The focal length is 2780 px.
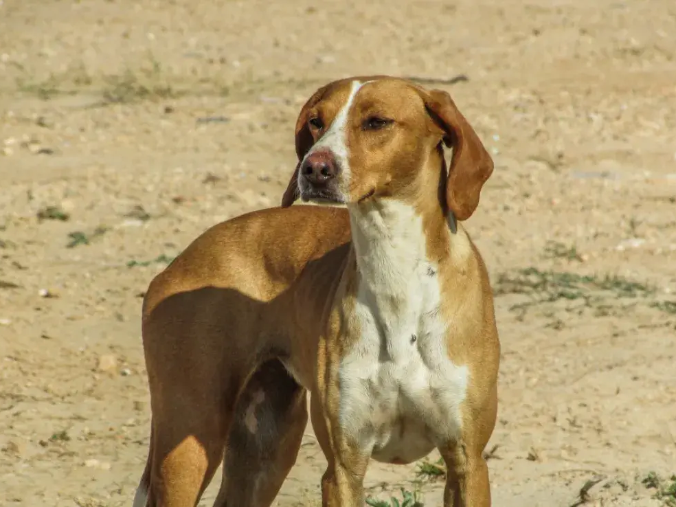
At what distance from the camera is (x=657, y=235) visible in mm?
18001

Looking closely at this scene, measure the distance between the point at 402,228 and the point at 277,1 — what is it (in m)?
22.1

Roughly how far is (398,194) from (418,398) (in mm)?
677

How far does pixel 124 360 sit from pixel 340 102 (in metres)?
6.21

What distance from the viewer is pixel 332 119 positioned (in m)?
9.02

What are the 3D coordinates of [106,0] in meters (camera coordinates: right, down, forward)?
(-2.54, -2.78, 30.57)

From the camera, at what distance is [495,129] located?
22663mm

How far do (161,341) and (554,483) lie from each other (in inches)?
92.1

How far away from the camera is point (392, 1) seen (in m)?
31.0

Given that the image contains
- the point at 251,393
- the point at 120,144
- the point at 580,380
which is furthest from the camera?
the point at 120,144

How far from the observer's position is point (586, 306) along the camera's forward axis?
611 inches

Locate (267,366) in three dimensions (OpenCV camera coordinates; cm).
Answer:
(-27, 43, 1066)

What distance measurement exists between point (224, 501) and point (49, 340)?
4.54 m

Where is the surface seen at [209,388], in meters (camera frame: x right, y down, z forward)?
(-0.47, 0.49, 10.13)

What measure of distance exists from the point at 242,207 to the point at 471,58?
8097 mm

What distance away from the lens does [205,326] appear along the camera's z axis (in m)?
10.2

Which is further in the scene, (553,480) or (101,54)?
(101,54)

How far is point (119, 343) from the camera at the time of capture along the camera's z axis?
1537cm

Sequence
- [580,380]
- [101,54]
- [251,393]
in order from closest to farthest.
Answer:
[251,393], [580,380], [101,54]

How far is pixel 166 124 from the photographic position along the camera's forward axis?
23.4m

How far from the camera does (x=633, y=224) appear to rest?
726 inches

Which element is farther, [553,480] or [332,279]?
[553,480]

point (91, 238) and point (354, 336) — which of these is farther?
point (91, 238)
